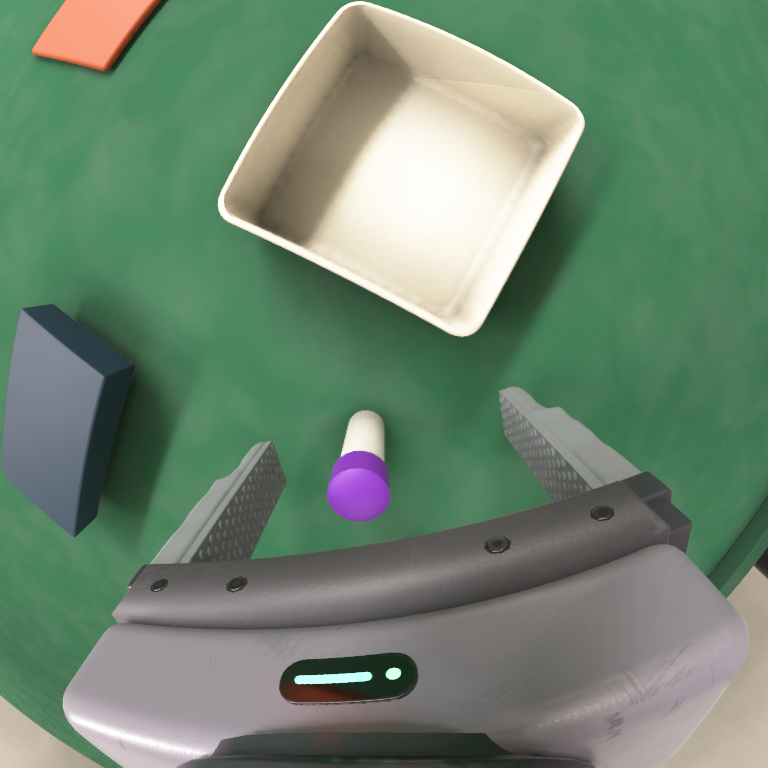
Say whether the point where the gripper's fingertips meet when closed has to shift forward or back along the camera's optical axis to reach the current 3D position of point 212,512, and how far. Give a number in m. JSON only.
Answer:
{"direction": "back", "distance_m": 0.063}

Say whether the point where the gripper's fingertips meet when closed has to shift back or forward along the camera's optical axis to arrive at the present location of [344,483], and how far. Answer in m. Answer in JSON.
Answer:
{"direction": "back", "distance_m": 0.044}

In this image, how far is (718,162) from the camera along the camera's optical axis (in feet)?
0.549

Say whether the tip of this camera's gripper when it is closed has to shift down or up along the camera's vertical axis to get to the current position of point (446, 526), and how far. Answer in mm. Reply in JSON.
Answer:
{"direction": "down", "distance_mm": 63}

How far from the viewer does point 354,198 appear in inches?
7.10

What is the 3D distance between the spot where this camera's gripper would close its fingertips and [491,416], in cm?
6.5

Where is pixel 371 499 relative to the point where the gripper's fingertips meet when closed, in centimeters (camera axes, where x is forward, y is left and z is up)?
(-4.2, 0.7, -1.7)

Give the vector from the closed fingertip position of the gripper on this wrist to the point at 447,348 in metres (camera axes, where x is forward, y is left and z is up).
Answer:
(0.019, -0.031, 0.045)

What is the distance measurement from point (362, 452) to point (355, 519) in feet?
0.088

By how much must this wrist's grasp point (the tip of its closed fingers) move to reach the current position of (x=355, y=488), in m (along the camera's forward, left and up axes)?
(-0.043, 0.013, -0.012)

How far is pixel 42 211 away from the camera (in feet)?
0.580

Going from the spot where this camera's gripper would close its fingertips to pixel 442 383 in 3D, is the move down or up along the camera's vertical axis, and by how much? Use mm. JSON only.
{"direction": "up", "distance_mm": 27}

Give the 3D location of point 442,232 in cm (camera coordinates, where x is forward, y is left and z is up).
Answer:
(18.5, -2.9, 7.6)

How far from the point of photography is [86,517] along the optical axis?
198 millimetres

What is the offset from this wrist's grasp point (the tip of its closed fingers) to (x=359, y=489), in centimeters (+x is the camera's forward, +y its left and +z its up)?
(-4.3, 1.1, -1.3)

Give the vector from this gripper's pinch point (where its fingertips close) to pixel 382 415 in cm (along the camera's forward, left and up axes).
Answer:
(2.8, 0.3, 0.9)

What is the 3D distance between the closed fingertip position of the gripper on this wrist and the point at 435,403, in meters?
0.040

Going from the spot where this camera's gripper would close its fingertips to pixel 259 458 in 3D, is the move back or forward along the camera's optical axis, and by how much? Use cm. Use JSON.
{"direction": "back", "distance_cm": 1.9}

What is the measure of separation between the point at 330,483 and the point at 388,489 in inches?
0.86
